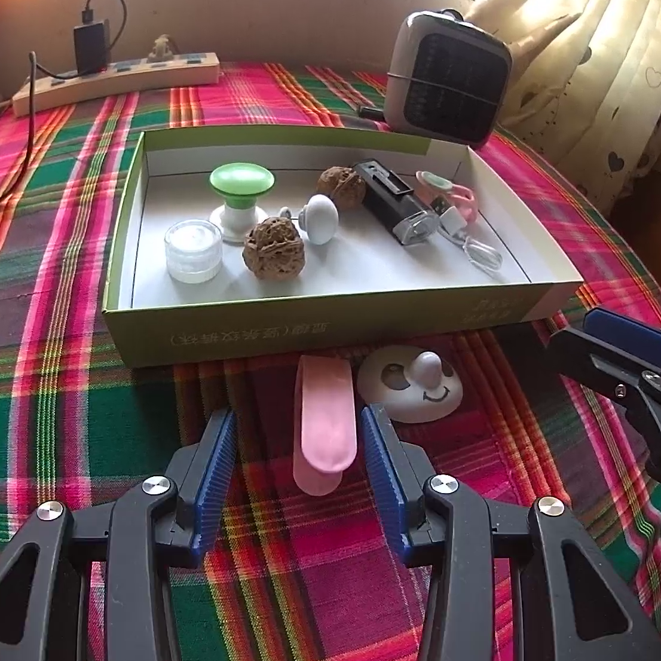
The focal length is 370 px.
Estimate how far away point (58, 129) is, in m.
0.263
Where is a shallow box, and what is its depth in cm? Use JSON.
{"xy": [328, 327], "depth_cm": 14.0}
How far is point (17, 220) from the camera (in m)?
0.181
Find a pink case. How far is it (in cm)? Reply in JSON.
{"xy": [323, 428], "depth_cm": 11.1}
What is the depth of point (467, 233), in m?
0.225
